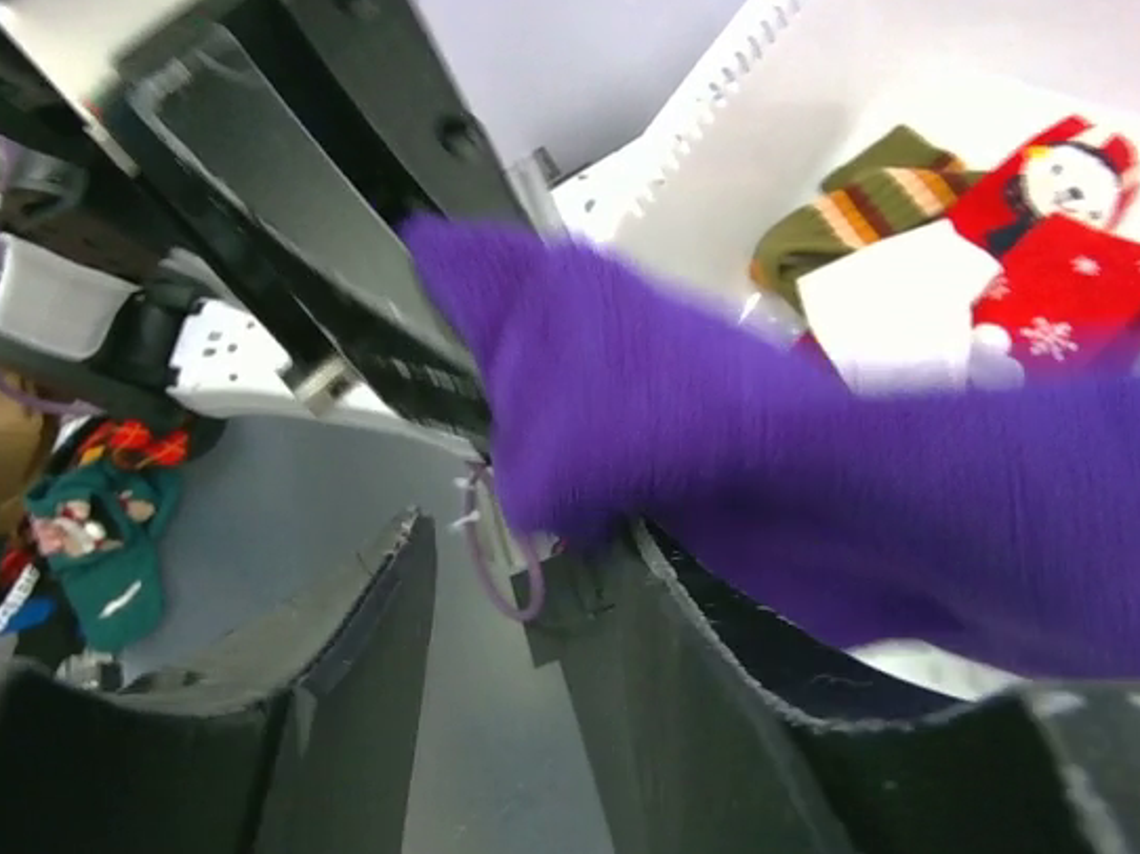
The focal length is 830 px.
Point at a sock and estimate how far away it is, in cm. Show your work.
Location: (1073, 169)
Edges: (989, 250), (1127, 139)
Apparent size = sqrt((1127 - 989)^2 + (250 - 139)^2) = 177 px
True size ≈ 9.5 cm
Distance = focal length * true size / apparent size = 830 * 9.5 / 177 = 44.5 cm
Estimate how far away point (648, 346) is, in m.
0.135
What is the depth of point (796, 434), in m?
0.124
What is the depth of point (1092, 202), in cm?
46.1
